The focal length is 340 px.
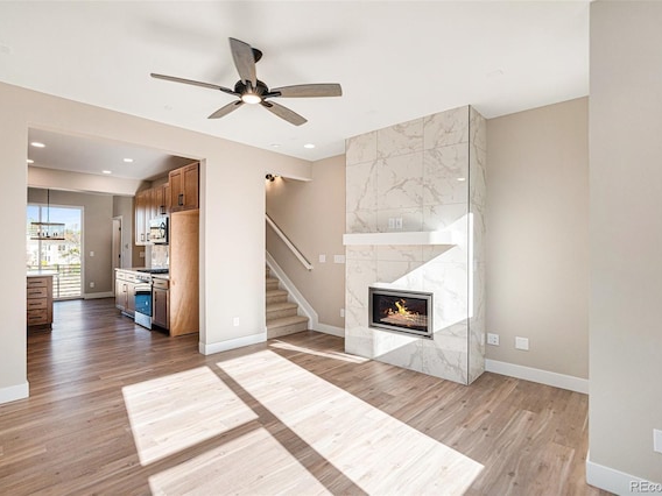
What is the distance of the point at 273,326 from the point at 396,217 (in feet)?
8.68

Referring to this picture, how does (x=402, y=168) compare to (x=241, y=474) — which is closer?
(x=241, y=474)

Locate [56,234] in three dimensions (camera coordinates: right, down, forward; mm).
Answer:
(-7179, -353, 8925)

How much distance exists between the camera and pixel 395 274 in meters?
4.10

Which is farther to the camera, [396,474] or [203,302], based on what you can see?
[203,302]

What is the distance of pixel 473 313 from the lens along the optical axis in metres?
3.58

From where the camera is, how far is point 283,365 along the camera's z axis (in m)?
4.07

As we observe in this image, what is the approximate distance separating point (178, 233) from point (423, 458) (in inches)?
186

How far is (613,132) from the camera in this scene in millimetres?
1953

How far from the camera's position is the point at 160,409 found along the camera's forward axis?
2957 millimetres

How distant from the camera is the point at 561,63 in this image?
269cm

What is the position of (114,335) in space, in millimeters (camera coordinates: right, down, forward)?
(-3447, 1402, 5439)

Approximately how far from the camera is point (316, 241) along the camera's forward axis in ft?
19.0

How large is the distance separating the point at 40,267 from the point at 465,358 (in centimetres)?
1045

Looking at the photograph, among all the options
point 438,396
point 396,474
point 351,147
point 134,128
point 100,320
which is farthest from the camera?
point 100,320

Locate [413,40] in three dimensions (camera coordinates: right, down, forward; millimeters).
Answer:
(576, -1457, 2378)

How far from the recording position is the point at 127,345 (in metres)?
4.92

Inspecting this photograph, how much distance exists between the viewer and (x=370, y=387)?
11.3 ft

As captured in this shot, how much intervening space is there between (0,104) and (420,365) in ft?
15.7

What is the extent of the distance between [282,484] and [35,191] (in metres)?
10.1

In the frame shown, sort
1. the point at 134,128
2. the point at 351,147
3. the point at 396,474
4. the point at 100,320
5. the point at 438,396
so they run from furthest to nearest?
1. the point at 100,320
2. the point at 351,147
3. the point at 134,128
4. the point at 438,396
5. the point at 396,474

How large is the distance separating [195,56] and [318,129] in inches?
73.9
